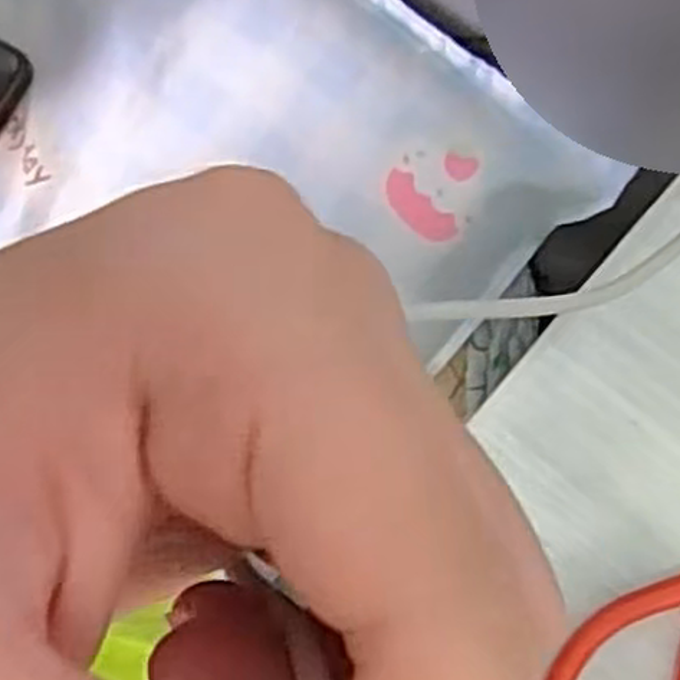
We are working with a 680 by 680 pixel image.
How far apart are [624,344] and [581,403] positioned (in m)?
0.025

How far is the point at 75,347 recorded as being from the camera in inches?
3.95

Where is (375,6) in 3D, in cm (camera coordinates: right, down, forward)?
(1.5, -13.6, 41.7)

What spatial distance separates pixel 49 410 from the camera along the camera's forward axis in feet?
0.324

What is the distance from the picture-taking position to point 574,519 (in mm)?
319

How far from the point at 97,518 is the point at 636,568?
9.68 inches

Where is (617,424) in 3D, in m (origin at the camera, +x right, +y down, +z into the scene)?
(0.091, 0.028, 0.330)

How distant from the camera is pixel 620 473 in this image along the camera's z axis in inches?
12.80

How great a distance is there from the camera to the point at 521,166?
0.382 meters

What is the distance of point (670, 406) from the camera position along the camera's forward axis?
331 millimetres

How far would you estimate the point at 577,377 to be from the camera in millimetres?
334

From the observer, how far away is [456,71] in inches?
15.85

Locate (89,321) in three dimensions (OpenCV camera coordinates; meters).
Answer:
(-0.024, -0.002, 0.101)

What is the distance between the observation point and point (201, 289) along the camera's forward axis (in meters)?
0.099
